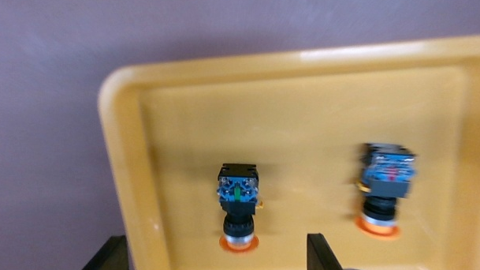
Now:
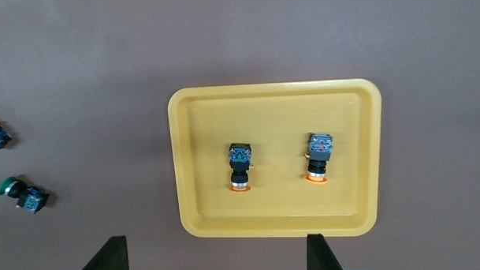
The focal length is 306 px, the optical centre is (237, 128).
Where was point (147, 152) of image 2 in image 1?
[79, 180]
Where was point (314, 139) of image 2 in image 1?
[378, 158]
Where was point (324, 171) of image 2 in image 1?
[394, 216]
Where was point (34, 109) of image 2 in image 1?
out of view
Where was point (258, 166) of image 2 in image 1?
[271, 201]
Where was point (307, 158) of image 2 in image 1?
[363, 191]
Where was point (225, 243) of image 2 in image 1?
out of view
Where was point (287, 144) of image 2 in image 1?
[323, 163]
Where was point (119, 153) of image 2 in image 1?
[32, 181]
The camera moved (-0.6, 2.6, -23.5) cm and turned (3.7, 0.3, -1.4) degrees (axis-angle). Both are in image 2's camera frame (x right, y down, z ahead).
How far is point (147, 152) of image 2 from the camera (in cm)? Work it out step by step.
Same point in image 1: (79, 180)
Lens distortion: small
Corrected for the turn = (79, 180) rotated by (-3.7, -0.3, 1.4) degrees = (73, 197)
Shift in x = 73 − 147 = -74 px
Pixels from centre = 73 − 237 = -164 px
Depth = (focal length × move right − pixels from centre × move ahead) / shift = (306 × (-0.6) − (-164) × (-23.5)) / (-74) = (-183.6 − 3854) / (-74) = -4037.6 / (-74) = 54.6 cm
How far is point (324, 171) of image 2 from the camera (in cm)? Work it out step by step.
Same point in image 1: (394, 216)
Lens distortion: small
Corrected for the turn = (394, 216) rotated by (-3.7, -0.3, 1.4) degrees = (393, 241)
Shift in y = 241 − 171 = 70 px
Pixels from centre = 241 − 128 = 113 px
Depth = (focal length × move down − pixels from centre × move ahead) / shift = (306 × 2.6 − 113 × (-23.5)) / 70 = (795.6 − (-2655.5)) / 70 = 3451.1 / 70 = 49.3 cm
